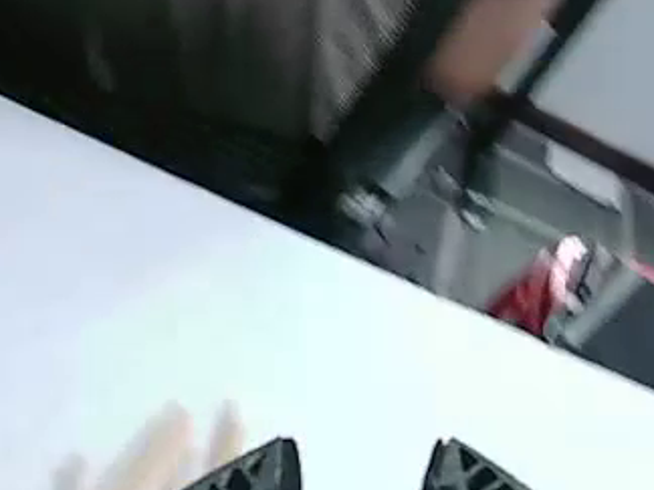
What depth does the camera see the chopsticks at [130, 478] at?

38.3 cm

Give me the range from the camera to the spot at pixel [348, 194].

78.9 cm

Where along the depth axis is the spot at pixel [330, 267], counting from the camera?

52.1 cm

